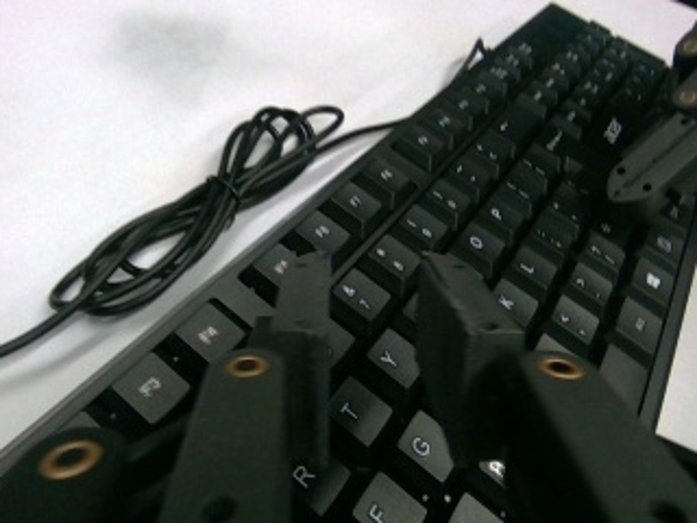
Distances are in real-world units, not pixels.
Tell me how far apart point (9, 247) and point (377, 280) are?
0.386ft

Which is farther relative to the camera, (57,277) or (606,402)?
(57,277)

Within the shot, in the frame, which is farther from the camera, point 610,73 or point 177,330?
point 610,73

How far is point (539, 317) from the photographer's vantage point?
0.514ft

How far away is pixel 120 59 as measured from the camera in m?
0.215

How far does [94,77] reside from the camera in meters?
0.205

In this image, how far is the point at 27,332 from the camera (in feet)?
0.402

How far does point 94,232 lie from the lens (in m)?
0.157

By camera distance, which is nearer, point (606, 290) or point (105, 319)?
point (105, 319)

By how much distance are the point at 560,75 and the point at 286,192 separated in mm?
166

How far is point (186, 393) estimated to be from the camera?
4.36 inches

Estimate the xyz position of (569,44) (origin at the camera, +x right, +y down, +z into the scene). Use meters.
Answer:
(0.128, -0.126, 0.278)

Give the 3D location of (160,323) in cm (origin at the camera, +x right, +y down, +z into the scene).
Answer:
(-4.9, 1.6, 12.2)

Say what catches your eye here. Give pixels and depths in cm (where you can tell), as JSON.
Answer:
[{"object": "letter keys", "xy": [393, 356], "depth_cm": 13.0}, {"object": "keyboard", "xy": [480, 219], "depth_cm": 17.1}, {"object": "coiled cable", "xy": [199, 214]}]

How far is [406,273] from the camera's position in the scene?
14.8 cm

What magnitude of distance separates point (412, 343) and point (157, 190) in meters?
0.109

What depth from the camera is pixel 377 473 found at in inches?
4.39

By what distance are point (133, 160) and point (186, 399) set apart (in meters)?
0.109
